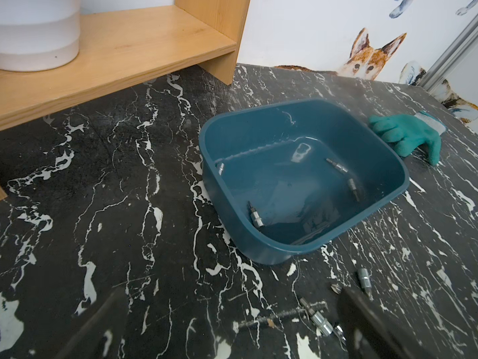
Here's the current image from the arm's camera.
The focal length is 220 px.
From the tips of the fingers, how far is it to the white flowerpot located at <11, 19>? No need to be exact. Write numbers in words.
twenty-five centimetres
